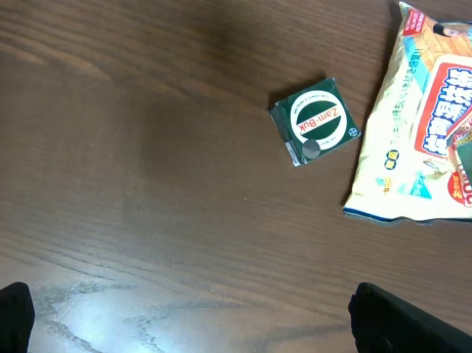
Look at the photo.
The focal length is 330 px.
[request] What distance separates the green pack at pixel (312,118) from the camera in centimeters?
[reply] Somewhere near 30.4 cm.
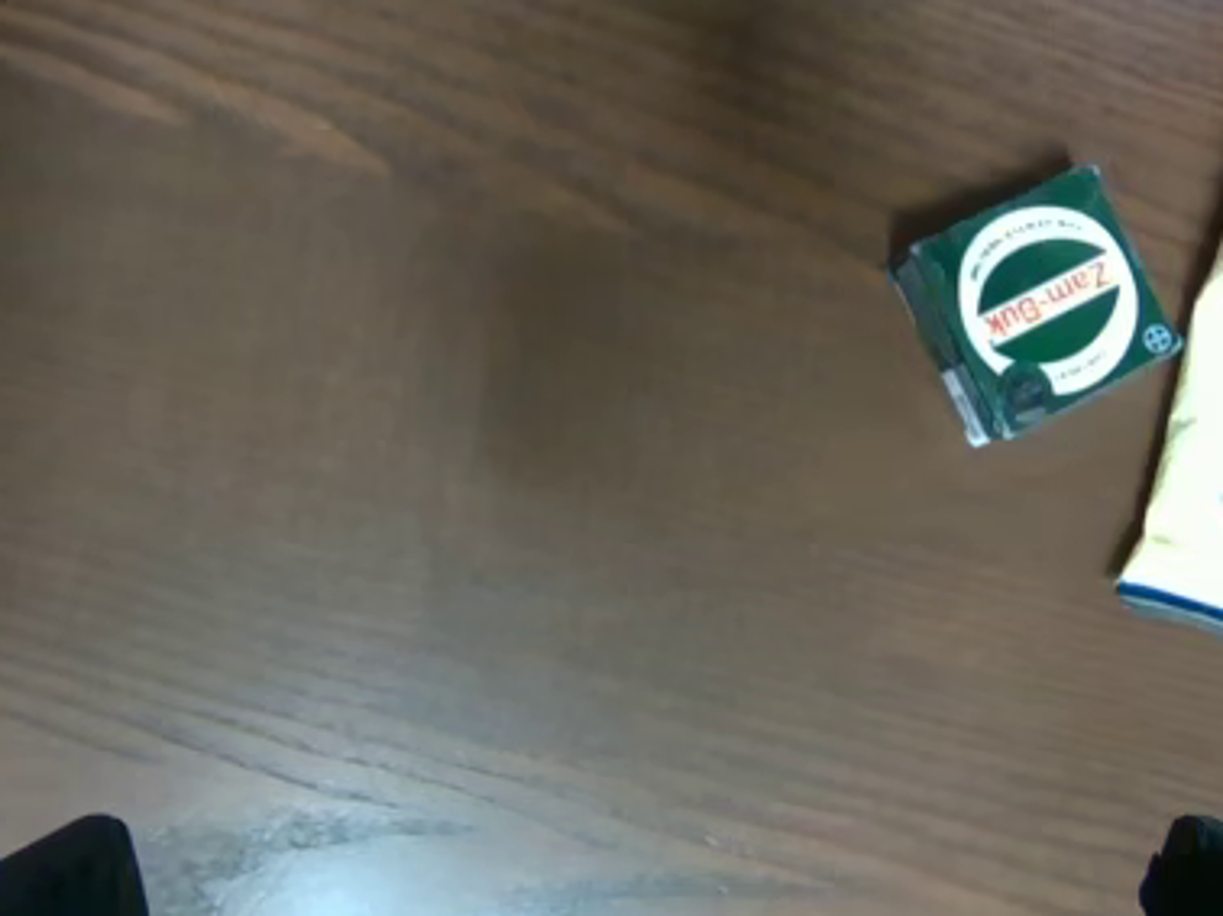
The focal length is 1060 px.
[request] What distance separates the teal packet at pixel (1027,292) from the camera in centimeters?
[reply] Somewhere near 30.4 cm.
